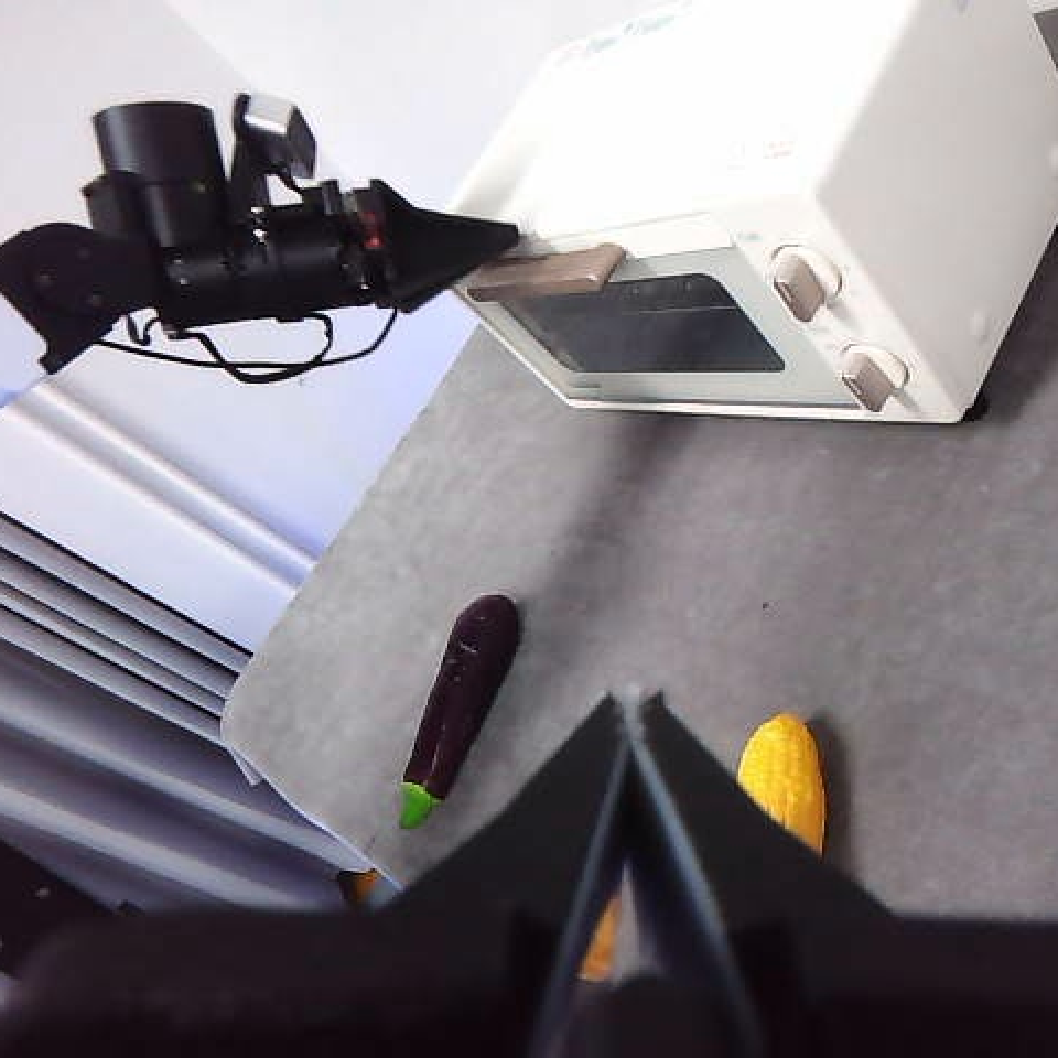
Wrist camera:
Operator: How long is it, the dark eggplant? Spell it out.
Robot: Six inches.
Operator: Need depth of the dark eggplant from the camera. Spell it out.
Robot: Twenty-seven inches.
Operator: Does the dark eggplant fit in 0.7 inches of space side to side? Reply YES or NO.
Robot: NO.
